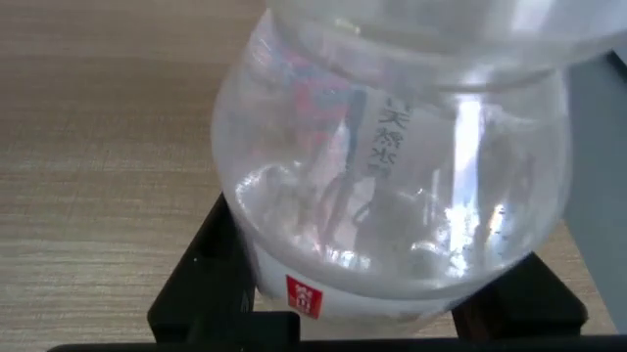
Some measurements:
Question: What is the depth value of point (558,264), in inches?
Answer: 8.6 inches.

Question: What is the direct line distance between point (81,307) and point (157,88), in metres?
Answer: 0.180 metres.

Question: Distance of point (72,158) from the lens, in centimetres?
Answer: 23.1 centimetres.

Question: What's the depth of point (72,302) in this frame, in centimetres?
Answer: 18.0 centimetres.

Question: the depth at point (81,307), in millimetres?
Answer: 180 millimetres.

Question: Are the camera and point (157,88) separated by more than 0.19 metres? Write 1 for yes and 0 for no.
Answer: 1

